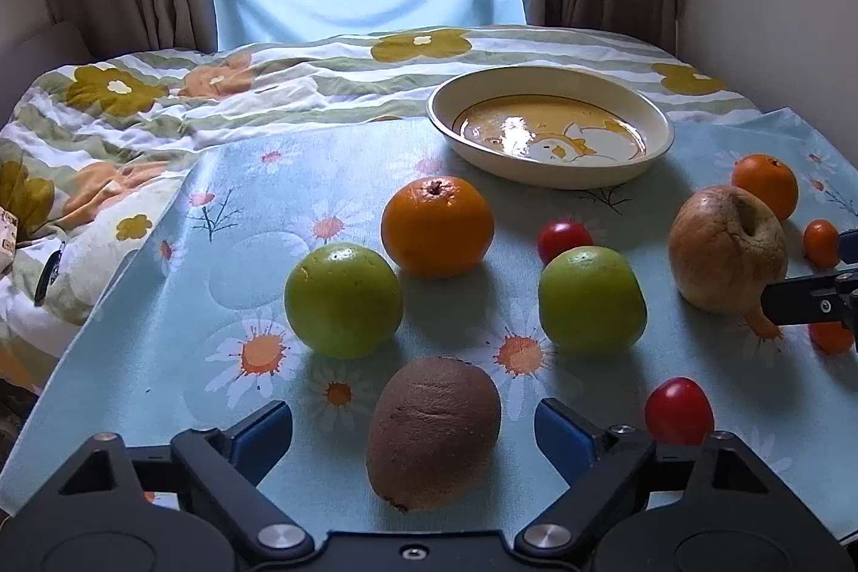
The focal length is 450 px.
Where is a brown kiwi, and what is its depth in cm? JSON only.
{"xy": [434, 433], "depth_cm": 15.7}
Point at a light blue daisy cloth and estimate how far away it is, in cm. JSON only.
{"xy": [229, 273], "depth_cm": 27.8}
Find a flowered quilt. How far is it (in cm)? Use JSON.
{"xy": [120, 128], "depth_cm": 89.9}
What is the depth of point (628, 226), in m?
0.272
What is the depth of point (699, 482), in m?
0.070
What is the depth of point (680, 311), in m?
0.223
